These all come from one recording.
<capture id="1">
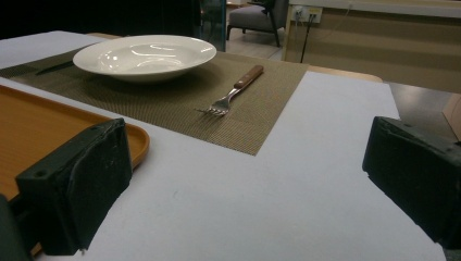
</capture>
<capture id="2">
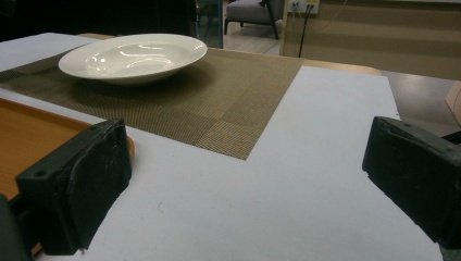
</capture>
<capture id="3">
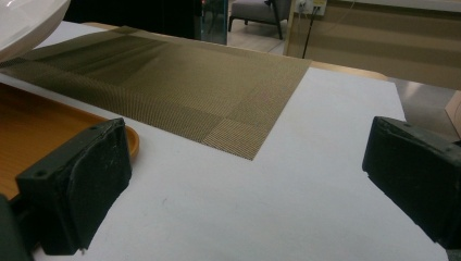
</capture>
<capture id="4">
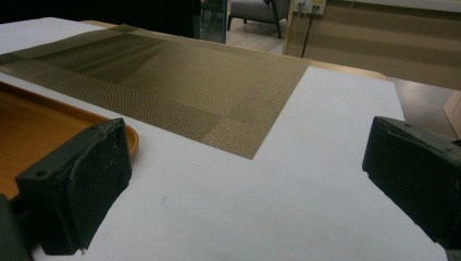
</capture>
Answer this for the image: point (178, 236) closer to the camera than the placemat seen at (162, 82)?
Yep
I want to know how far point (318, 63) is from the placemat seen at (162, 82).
They're about 279 mm apart.
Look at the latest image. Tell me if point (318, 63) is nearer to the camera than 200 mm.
Nope
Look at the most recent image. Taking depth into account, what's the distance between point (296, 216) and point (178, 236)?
79 mm or so.
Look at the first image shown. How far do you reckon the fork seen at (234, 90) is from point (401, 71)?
About 1445 mm.
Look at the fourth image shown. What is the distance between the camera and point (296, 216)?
About 162 mm.
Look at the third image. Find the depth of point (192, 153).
It's roughly 212 mm from the lens.
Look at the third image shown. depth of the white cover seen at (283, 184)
185 mm, roughly.
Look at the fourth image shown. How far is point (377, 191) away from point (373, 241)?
Best guess: 46 mm.
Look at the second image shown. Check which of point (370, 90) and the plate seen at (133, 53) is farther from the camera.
The plate seen at (133, 53), I'd say.
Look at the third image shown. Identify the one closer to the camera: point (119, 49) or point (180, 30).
It's point (119, 49).
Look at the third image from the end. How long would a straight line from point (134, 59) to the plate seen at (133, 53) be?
Around 15 mm, point to point.
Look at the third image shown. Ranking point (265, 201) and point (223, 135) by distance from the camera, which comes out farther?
Point (223, 135) is deeper.
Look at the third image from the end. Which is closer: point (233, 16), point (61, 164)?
I'd say point (61, 164).
